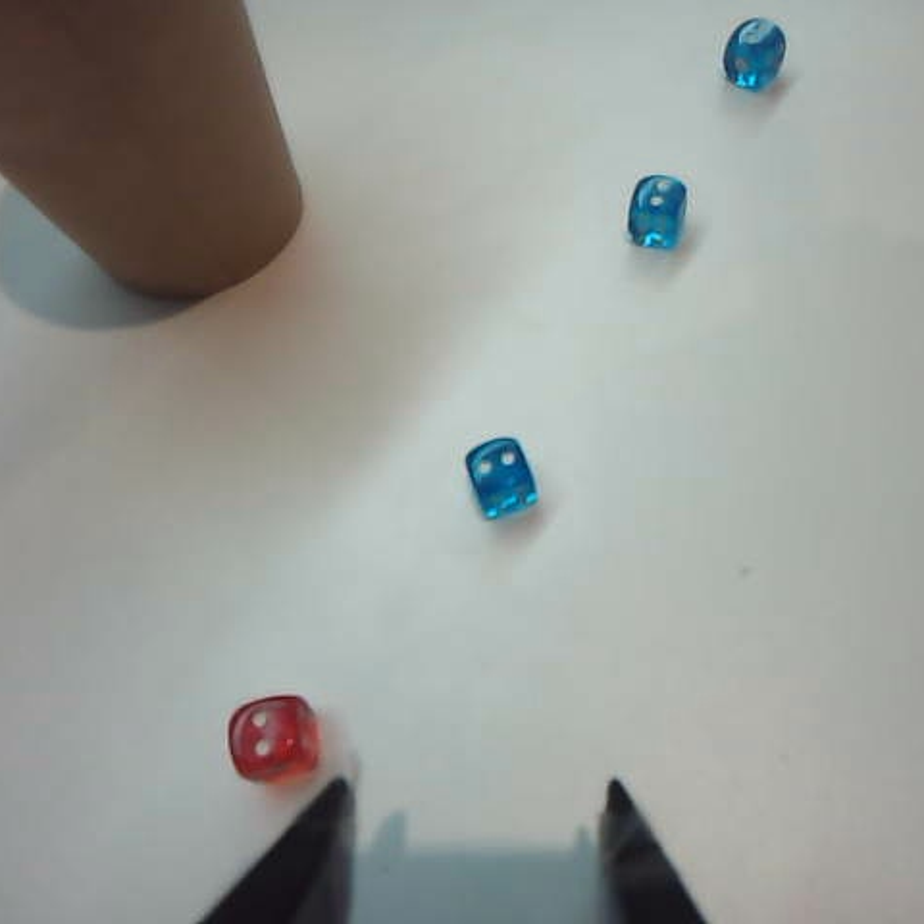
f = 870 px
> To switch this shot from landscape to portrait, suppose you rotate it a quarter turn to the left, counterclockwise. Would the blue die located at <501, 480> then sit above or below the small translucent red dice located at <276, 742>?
Above
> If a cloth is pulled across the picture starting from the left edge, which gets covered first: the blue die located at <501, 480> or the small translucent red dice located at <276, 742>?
The small translucent red dice
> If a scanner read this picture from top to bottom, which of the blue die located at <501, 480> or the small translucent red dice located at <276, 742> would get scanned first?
The blue die
